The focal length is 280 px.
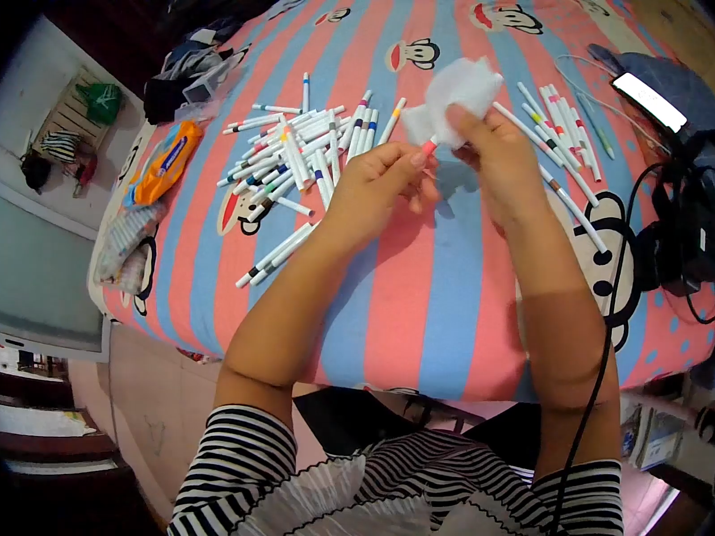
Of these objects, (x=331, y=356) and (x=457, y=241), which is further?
(x=331, y=356)

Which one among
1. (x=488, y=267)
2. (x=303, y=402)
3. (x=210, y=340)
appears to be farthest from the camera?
(x=303, y=402)

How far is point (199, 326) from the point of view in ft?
1.207

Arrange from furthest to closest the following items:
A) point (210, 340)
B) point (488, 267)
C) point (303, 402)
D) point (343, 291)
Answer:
point (303, 402), point (210, 340), point (343, 291), point (488, 267)

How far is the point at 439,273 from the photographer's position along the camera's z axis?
0.276 metres

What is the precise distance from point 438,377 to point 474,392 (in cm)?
4.9

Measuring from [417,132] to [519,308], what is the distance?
201mm

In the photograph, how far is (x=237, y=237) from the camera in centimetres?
36.8

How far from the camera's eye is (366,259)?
0.989 ft

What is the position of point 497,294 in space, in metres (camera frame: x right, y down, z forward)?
(0.142, 0.028, 0.256)

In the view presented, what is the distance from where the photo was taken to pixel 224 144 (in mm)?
434

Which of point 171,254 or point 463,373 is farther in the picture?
point 171,254

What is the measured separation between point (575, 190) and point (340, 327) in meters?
0.327

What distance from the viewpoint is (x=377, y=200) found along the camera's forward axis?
0.226 meters

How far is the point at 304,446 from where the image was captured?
49.4cm

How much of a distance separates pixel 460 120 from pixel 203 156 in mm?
470

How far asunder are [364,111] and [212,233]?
28.7 cm

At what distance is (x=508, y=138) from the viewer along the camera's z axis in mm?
184

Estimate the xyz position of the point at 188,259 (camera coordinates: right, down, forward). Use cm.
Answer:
(-27.1, -1.3, 38.1)

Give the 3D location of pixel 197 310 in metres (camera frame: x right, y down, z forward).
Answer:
(-0.246, 0.065, 0.367)

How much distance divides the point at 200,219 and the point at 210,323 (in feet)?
0.554

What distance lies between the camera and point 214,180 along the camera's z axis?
0.408 m
